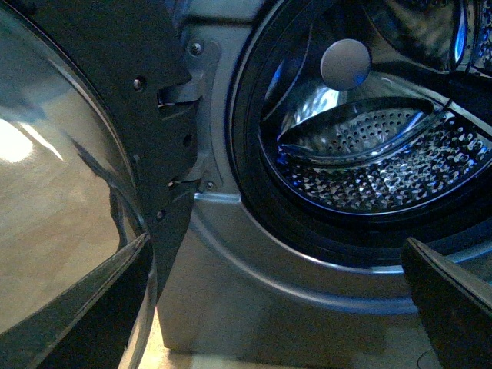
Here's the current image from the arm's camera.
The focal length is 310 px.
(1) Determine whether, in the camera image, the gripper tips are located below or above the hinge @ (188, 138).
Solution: The gripper tips appear below the hinge @ (188, 138) in the camera image.
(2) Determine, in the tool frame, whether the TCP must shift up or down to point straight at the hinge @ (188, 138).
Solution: You'd move down.
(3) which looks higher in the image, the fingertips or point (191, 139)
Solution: In the image, point (191, 139) appears higher than the fingertips.
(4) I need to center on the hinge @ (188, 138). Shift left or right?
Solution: That's left.
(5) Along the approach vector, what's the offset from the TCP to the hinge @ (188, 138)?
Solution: About 0.204 meters.
